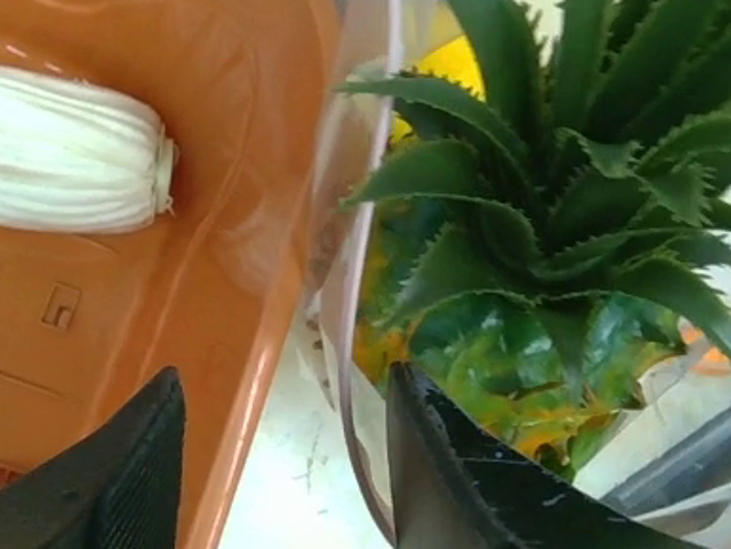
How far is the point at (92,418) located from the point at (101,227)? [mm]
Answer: 81
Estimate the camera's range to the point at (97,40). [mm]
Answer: 317
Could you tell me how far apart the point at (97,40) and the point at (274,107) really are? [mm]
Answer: 106
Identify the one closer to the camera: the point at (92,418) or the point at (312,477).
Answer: point at (92,418)
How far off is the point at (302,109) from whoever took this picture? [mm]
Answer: 241
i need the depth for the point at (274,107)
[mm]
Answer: 256
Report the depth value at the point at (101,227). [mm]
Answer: 312
